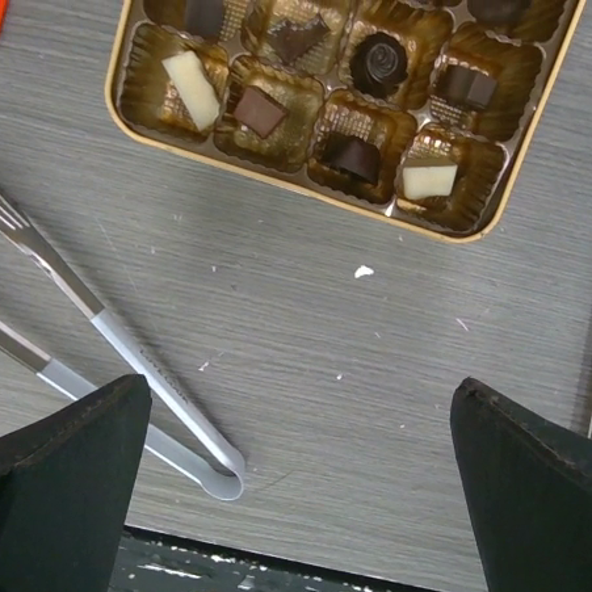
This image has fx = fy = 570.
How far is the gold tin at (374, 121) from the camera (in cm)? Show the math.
Actual size: about 18.3 cm
Opposite edges: (116, 121), (537, 121)
Size in pixels = 537 - 116 = 421 px
Depth = focal length * actual size / size in pixels = 570 * 18.3 / 421 = 24.8 cm
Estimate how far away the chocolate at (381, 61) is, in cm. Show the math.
Actual size: about 2.9 cm
Opposite edges: (366, 92), (394, 37)
Size in pixels = sqrt((394 - 366)^2 + (92 - 37)^2) = 62 px
Depth = focal length * actual size / size in pixels = 570 * 2.9 / 62 = 26.7 cm
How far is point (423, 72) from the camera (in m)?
0.272
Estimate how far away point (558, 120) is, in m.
0.299
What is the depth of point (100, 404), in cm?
12.2
